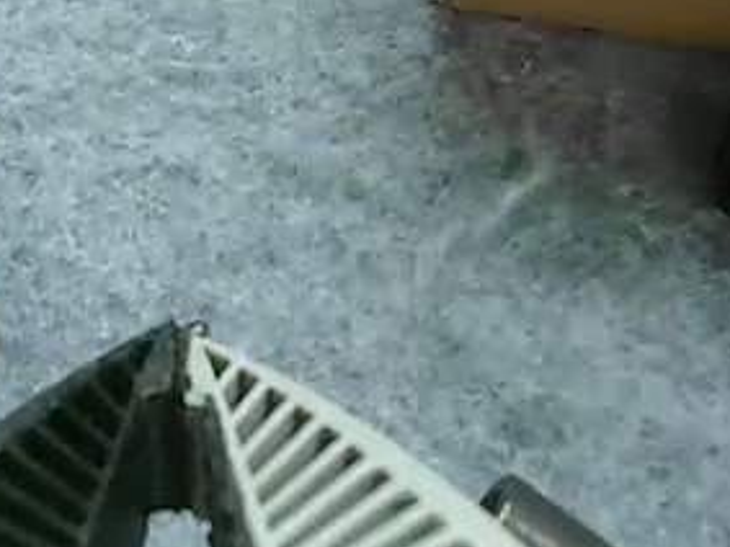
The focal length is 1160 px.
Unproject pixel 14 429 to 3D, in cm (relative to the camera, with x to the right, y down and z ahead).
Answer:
(-3.3, 1.5, 10.8)

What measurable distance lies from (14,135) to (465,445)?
79 millimetres

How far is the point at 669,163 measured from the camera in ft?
0.599

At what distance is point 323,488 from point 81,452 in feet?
0.080

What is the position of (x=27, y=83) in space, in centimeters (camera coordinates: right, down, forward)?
(-5.1, -2.8, 17.0)

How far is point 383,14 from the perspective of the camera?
0.182 m

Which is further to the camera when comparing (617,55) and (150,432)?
(617,55)

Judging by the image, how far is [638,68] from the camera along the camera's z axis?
18.6 centimetres

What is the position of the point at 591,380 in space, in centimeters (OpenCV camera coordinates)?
(3.2, 1.5, 17.1)

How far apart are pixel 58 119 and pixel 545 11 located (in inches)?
3.00

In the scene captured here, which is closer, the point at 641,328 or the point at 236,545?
the point at 236,545

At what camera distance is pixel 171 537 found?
0.512ft

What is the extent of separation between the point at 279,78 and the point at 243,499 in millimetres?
88

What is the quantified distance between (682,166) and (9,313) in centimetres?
10.3

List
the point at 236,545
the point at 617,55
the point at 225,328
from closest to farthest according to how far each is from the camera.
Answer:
the point at 236,545
the point at 225,328
the point at 617,55

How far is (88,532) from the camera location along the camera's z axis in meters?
0.098

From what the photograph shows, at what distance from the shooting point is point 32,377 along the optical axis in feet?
0.520

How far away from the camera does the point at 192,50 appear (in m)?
0.176

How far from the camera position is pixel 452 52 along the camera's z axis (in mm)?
182

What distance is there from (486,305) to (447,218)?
0.046ft

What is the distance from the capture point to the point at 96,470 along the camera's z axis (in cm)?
10.6

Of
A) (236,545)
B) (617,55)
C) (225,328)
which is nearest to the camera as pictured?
(236,545)

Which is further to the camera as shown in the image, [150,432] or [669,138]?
[669,138]
